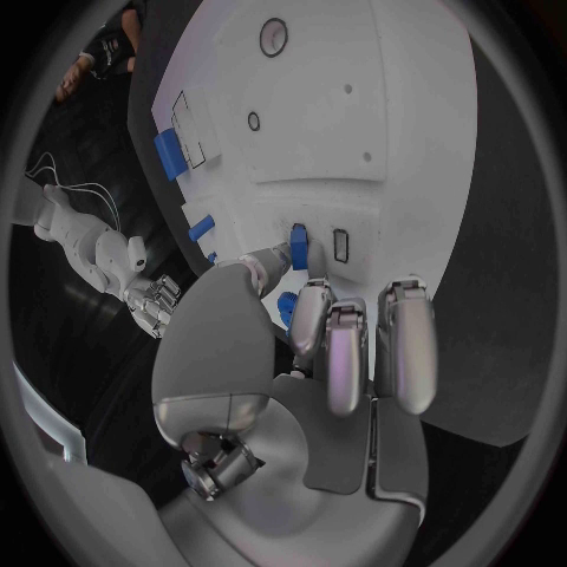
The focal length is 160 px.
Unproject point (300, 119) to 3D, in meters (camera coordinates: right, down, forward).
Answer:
(0.009, -0.081, 0.079)

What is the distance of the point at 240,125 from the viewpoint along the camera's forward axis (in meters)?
0.104

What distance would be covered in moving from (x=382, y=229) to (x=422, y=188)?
0.115 ft

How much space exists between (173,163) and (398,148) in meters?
0.256

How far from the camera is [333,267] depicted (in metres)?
0.132

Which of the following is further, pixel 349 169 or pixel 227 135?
pixel 227 135

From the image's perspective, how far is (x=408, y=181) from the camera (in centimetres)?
6.8

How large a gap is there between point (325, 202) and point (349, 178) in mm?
22

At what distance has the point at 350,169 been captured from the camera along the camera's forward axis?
0.080m

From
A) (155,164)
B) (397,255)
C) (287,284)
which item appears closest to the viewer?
(397,255)

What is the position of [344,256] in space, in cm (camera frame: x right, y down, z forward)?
(4.5, -1.8, 11.9)

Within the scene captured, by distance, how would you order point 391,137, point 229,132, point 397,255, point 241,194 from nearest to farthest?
point 391,137
point 397,255
point 229,132
point 241,194

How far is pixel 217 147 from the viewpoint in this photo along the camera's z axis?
0.450 ft

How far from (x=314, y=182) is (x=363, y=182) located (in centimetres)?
3.6

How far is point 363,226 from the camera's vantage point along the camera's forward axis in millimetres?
95

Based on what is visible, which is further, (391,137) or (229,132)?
(229,132)

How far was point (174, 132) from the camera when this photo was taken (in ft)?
0.513

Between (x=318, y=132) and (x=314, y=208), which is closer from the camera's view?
(x=318, y=132)

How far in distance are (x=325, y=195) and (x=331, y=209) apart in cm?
1.2

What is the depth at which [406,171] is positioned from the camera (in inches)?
2.58

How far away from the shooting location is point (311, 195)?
115mm

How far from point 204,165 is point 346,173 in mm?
179

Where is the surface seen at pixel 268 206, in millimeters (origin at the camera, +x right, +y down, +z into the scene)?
(-15, -56, 137)
